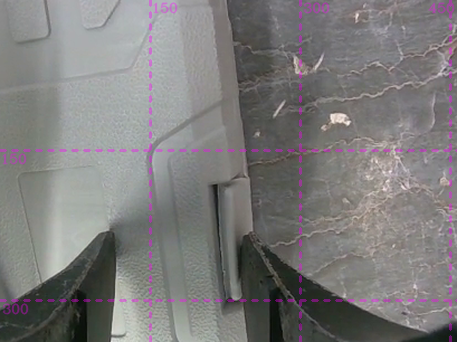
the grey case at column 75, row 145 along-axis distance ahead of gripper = 1in
